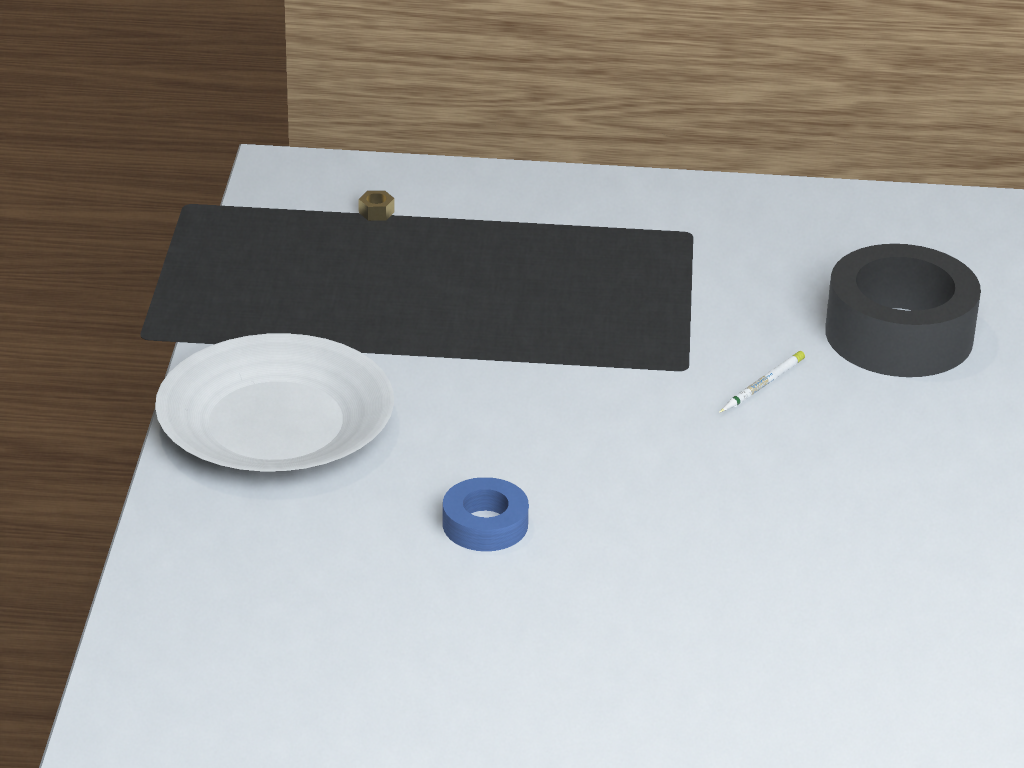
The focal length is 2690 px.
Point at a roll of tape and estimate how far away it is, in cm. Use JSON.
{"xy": [485, 527], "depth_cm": 185.2}
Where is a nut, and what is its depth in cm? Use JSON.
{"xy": [376, 205], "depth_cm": 220.6}
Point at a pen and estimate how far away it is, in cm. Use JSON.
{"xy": [764, 380], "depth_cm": 202.7}
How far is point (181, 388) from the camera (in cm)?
198.5
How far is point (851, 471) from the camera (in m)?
1.946
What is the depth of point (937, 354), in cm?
203.8
